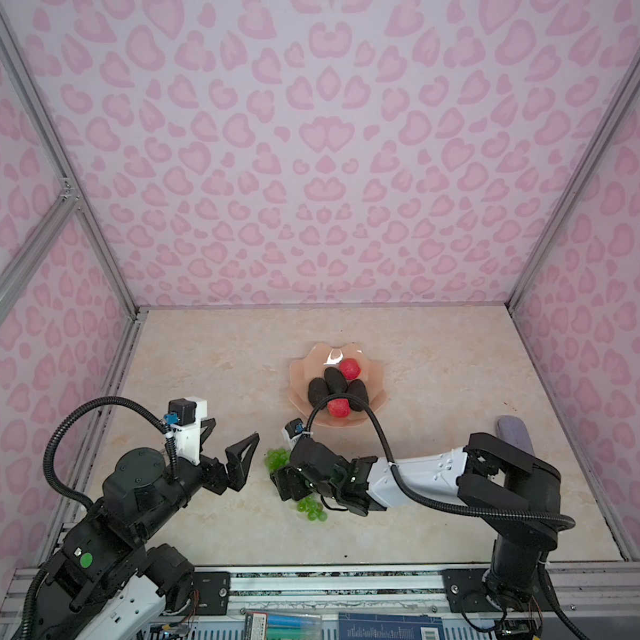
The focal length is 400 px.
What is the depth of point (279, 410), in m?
1.003
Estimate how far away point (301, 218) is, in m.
1.046
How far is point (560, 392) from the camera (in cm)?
107.2
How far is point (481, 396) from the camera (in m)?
1.033
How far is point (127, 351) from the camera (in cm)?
116.4
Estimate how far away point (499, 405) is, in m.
1.013
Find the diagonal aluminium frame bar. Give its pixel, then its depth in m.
(64, 198), 0.921 m
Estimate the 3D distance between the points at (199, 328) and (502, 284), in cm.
92.7
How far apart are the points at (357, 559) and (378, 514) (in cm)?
10.1
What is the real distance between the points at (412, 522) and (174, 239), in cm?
90.9
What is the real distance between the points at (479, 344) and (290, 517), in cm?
70.7
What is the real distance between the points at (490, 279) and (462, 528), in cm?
72.7
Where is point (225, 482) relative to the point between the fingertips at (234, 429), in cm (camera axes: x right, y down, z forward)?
-0.1, 6.3, -7.4
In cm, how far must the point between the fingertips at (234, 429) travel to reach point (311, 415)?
17.8
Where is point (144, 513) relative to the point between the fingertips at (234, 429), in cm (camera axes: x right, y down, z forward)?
-8.1, 6.5, -17.6
